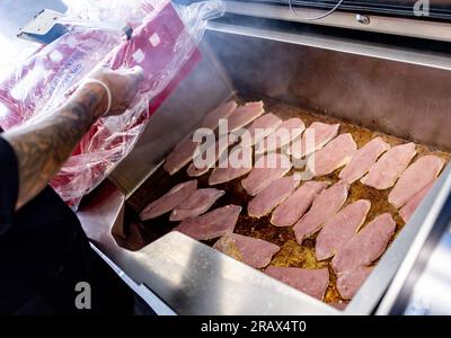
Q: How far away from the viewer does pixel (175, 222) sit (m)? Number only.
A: 1.28
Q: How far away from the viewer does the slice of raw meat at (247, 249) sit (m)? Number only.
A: 1.12
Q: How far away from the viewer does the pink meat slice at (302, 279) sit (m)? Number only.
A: 1.03
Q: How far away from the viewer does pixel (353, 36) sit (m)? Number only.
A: 1.14
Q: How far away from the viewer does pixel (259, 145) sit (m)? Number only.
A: 1.37
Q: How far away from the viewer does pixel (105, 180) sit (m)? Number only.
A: 1.28
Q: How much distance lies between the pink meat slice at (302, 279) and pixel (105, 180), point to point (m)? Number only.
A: 0.55
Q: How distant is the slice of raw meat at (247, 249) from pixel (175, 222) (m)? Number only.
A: 0.24
